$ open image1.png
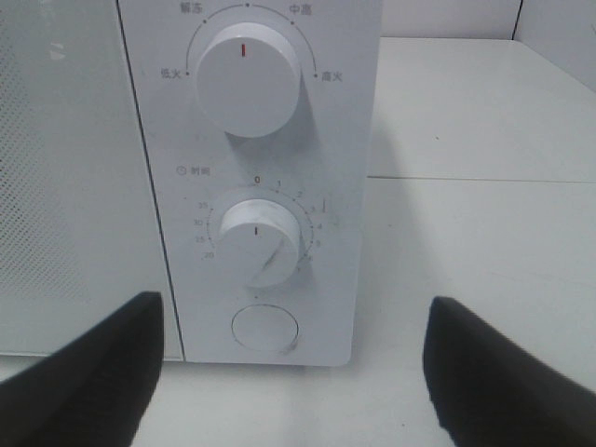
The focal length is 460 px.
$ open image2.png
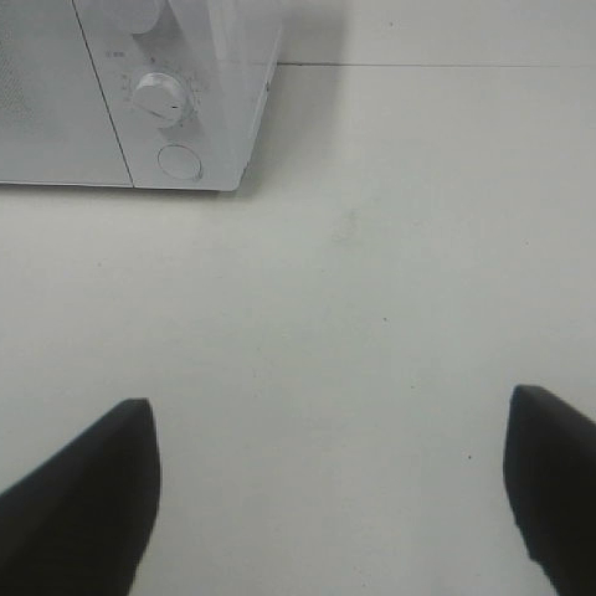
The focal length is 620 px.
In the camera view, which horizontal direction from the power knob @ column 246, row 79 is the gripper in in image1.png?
right
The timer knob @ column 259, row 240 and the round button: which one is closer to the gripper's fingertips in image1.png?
timer knob
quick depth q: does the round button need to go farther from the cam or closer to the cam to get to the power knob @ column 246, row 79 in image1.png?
closer
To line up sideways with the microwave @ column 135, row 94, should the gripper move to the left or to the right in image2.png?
left
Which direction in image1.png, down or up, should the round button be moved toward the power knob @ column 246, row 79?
up
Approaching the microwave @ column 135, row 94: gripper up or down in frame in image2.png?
up
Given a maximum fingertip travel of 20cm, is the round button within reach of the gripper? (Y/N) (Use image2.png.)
N
